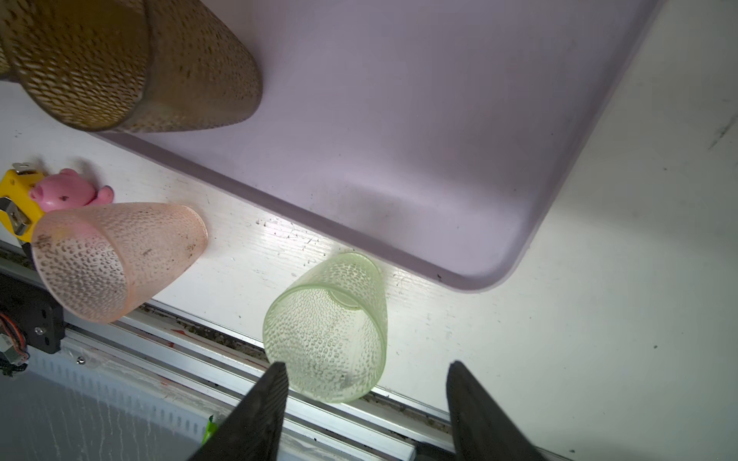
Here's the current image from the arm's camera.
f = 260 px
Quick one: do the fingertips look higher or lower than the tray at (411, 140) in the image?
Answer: Lower
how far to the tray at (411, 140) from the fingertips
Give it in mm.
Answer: 139
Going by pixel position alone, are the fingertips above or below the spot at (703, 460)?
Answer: Above
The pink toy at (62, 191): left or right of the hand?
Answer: left
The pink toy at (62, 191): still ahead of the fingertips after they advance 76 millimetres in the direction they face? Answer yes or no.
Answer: Yes
